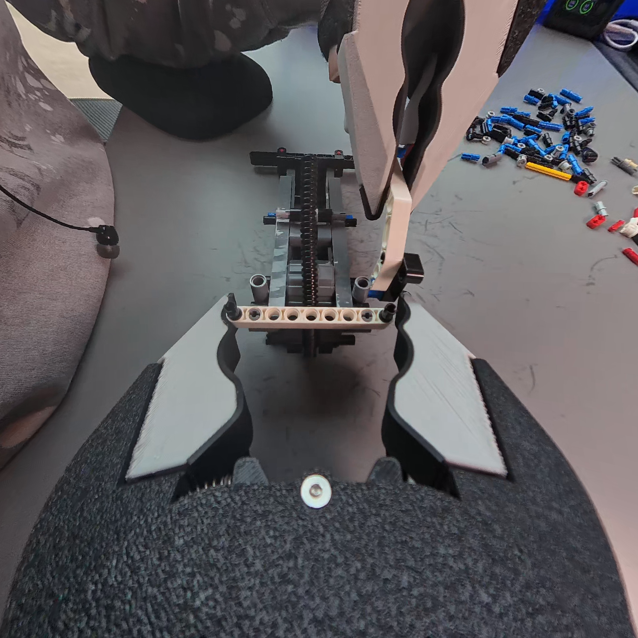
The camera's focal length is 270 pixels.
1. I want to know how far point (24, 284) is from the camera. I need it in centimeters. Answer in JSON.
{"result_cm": 14.5}
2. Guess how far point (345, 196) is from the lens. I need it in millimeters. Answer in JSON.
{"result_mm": 229}
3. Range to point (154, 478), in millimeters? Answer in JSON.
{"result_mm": 58}
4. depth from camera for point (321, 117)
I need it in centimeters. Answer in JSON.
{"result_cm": 27.4}
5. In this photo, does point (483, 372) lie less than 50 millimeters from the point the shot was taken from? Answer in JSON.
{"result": false}
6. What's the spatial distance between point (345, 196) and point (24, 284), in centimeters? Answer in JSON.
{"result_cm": 21.8}
